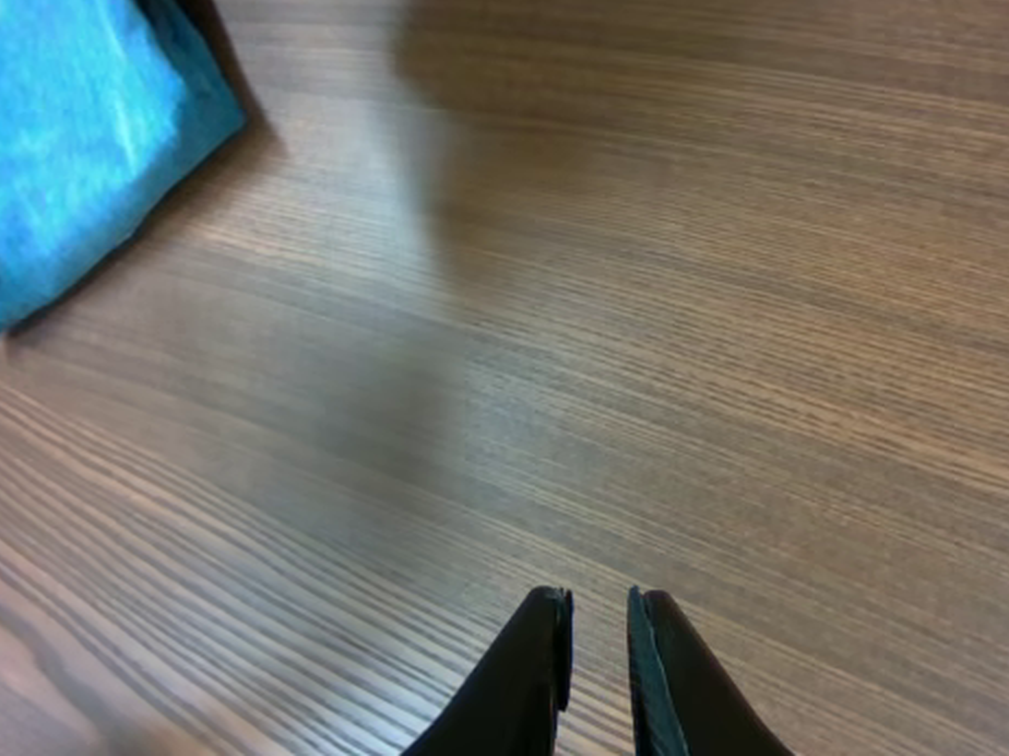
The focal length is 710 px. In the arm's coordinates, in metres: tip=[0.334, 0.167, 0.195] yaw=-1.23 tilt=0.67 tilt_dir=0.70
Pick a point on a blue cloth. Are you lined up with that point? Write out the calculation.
Blue cloth: at (73, 108)
Going straight down, the gripper lands at: (734, 540)
Gap right in the image ≈ -0.346 m
Gap up in the image ≈ 0.225 m
Image right, in the arm's axes = (cos(yaw), sin(yaw)) = (cos(-1.23), sin(-1.23)) = (0.334, -0.942)
Image up, in the arm's axes = (-sin(yaw), cos(yaw)) = (0.942, 0.334)
Move = gap right · image right + gap up · image up = -0.346 · (0.334, -0.942) + 0.225 · (0.942, 0.334) = (0.096, 0.401) m
New position = tip + move = (0.334, 0.167) + (0.096, 0.401) = (0.430, 0.568) m
Distance to move = √(0.096² + 0.401²) = 0.412 m
Lined up (within 0.02 m)? 0.412 ≥ 0.02, so no
